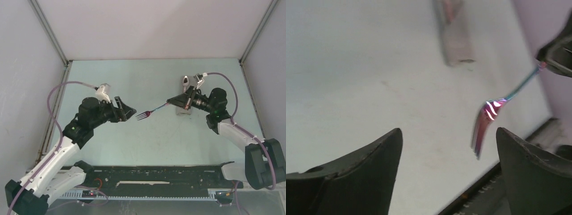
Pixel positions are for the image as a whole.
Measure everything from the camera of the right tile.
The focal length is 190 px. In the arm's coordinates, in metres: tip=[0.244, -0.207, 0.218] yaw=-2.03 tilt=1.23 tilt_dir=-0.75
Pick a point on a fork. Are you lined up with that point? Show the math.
Fork: at (485, 122)
Spot straight below the gripper: (368, 145)
Error right in the image ~ 0.071 m
Error up in the image ~ 0.018 m
Image right, in the arm's axes = (cos(yaw), sin(yaw)) = (cos(-2.03), sin(-2.03)) = (-0.443, -0.896)
Image up, in the arm's axes = (-sin(yaw), cos(yaw)) = (0.896, -0.443)
Move = error right * image right + error up * image up = 0.071 * (-0.443, -0.896) + 0.018 * (0.896, -0.443) = (-0.015, -0.072) m
New position = tip + move = (0.244, -0.207) + (-0.015, -0.072) = (0.229, -0.279) m
Length of the move = sqrt((-0.015)**2 + (-0.072)**2) = 0.074 m
Lined up (within 0.02 m)? 0.074 >= 0.02, so no
